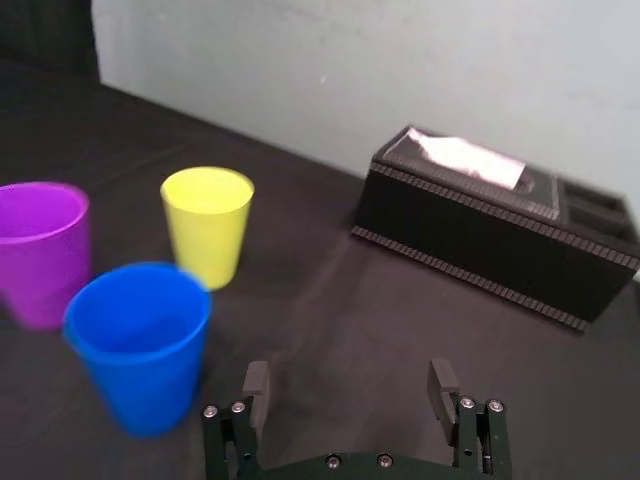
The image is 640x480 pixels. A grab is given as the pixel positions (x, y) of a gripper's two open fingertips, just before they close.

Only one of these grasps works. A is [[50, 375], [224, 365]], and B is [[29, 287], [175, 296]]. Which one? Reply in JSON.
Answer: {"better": "A", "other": "finger_hits_object"}

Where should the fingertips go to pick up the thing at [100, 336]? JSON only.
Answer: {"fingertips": [[50, 365], [228, 330]]}

